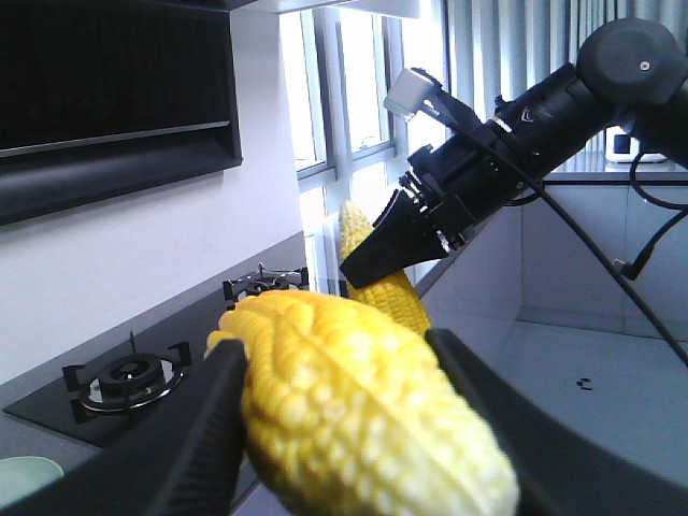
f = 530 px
What's the camera's distance to pixel (219, 230)? Use feet.
=> 4.7
Which is closer to the camera if you compare pixel (442, 110) and pixel (521, 376)?
=> pixel (442, 110)
For pixel (299, 213) and pixel (37, 323), how much farther from the camera is the first? Use feet.
=> 2.3
Tell me the distance from the camera to pixel (371, 272). Use feet.
=> 1.3
Is pixel (163, 302) more distant from the camera than 2 ft? Return a boolean.
=> True
